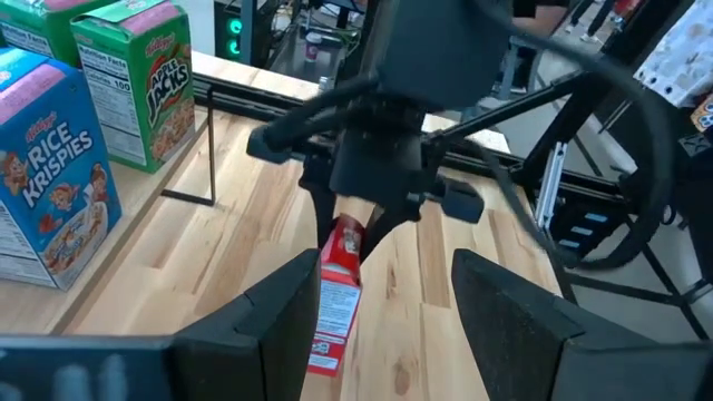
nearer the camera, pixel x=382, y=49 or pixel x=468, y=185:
Pixel x=382, y=49
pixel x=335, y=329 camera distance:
0.29 m
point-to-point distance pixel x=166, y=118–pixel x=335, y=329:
0.23 m
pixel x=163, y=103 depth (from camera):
0.29 m
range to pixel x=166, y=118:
0.31 m
